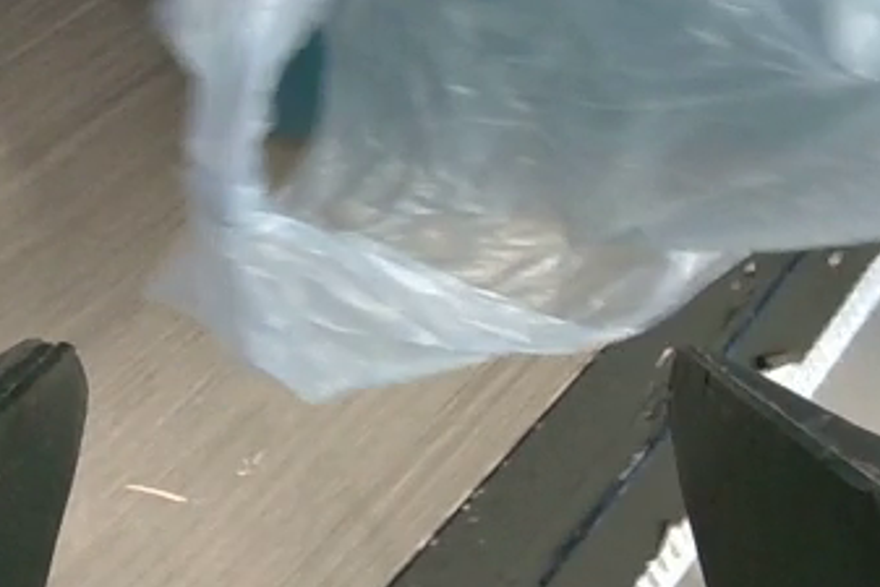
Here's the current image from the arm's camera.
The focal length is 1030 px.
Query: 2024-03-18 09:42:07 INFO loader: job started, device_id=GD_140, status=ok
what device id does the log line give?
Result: GD_140
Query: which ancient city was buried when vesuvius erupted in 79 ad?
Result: pompeii
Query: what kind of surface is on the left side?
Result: a brownish wood-grain surface
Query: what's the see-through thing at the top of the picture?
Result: a clear plastic bag
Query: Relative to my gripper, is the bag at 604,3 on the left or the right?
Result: right
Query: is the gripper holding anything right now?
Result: no, nothing between the jaws
